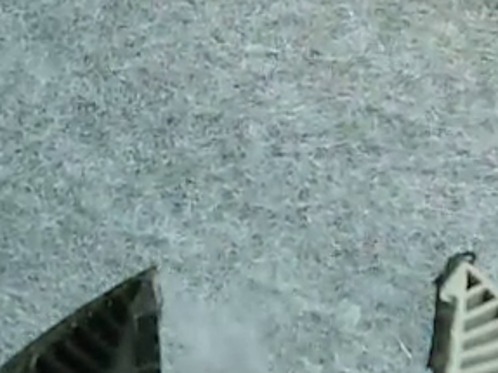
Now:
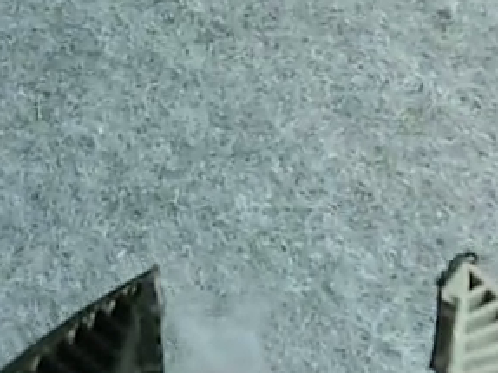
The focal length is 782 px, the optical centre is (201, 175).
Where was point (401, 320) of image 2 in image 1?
[160, 209]
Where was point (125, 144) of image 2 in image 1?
out of view
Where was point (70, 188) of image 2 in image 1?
out of view
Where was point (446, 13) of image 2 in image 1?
out of view
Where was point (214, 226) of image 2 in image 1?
out of view
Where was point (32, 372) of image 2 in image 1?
on the gripper
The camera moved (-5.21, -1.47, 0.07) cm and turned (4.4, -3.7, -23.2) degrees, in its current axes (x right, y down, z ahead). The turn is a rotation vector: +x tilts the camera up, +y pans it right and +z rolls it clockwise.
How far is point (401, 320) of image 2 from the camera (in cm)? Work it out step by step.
Match in image 1: (160, 209)
Lens distortion: small
Corrected for the turn = (160, 209) rotated by (-4.4, 3.7, 23.2) degrees = (187, 259)
Shift in x = 187 - 401 = -214 px
Pixels from centre = 187 - 201 = -14 px
Depth = (focal length * move right - pixels from centre * move ahead) / shift = (782 * (-5.21) - (-14) * 0.07) / (-214) = (-4074.22 - (-0.98)) / (-214) = -4073.24 / (-214) = 19.0 cm
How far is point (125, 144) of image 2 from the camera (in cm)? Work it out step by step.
Match in image 1: out of view, so can't triangulate
Depth by eye ≈ 20.7 cm
